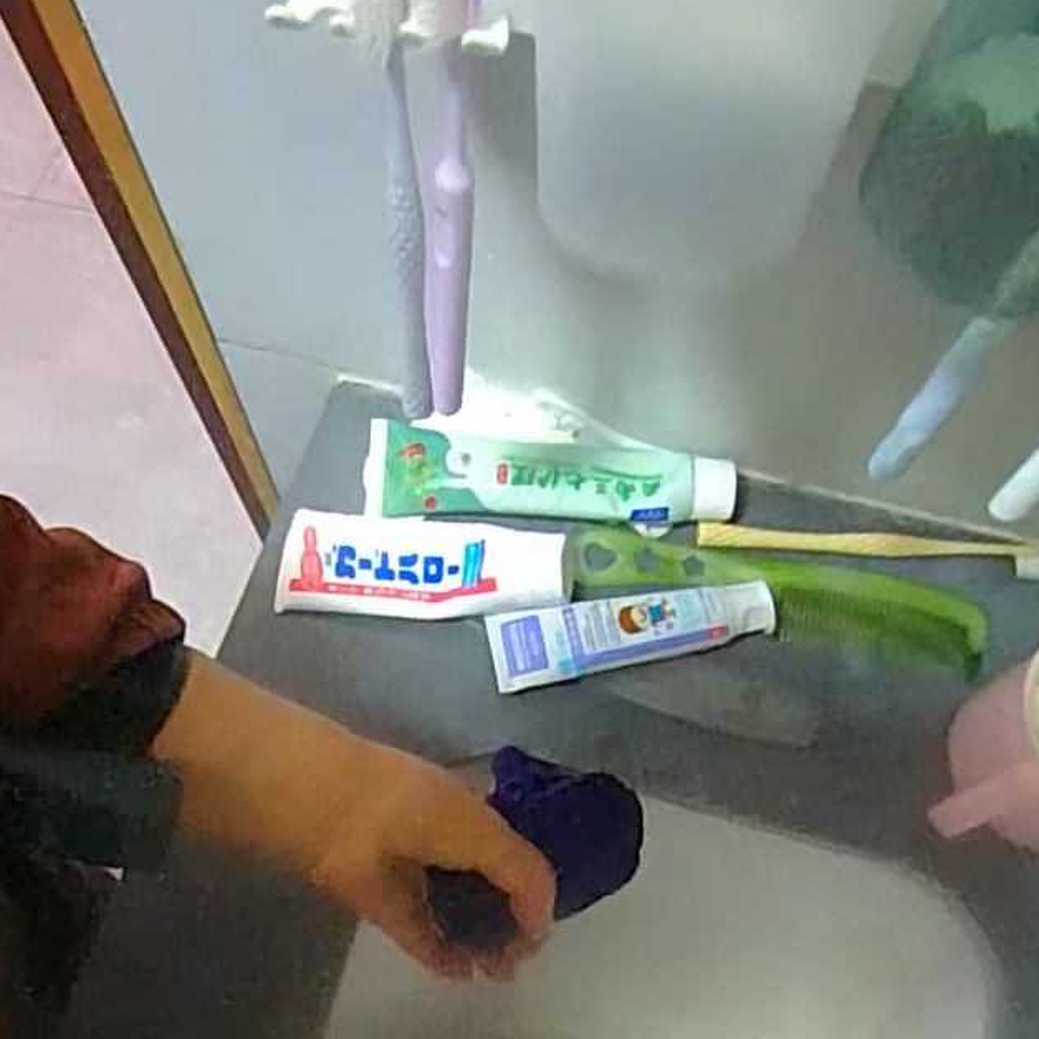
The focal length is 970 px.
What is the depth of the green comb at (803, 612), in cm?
50.3
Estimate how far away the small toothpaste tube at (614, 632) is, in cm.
48.5
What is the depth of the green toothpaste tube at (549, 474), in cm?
52.0
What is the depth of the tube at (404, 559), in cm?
50.3
